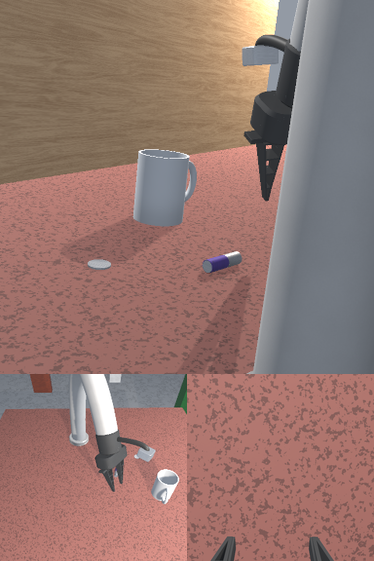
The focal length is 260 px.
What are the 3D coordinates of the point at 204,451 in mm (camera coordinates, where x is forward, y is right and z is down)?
(209, -61, -13)

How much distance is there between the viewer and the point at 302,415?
0.223 metres

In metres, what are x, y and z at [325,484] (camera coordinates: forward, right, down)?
(0.230, 0.039, 0.015)

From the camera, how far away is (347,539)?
23.7 cm

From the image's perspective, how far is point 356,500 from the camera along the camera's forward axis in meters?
0.237

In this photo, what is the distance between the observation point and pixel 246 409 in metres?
0.214

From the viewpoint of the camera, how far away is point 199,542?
21.1cm

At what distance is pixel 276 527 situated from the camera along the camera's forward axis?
224 mm

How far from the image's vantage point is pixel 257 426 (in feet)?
0.710

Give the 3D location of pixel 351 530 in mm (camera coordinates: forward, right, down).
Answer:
(237, 63, 56)

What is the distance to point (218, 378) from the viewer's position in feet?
0.683

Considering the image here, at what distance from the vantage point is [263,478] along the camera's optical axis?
0.719ft
